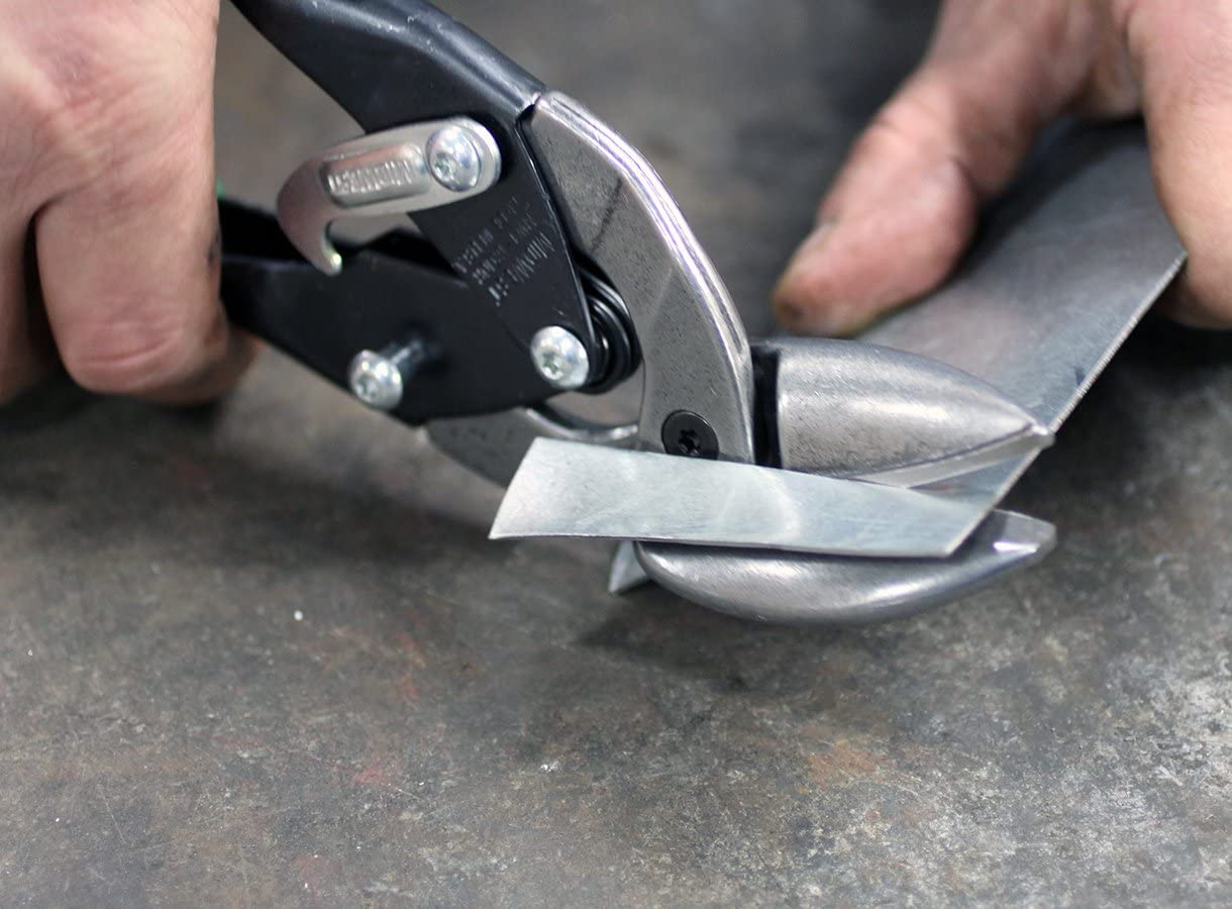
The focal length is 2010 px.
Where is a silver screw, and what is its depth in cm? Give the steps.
Location: (386, 374)
Endpoints: (354, 396), (424, 345)
Apparent span = sqrt((424 - 354)**2 + (396 - 345)**2) = 87 px
Real span ~ 1.3 cm
Depth = focal length * real span / apparent span = 2010 * 1.3 / 87 = 30.0 cm
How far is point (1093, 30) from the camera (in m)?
0.345
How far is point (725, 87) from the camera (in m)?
0.453
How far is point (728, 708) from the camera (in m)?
0.290
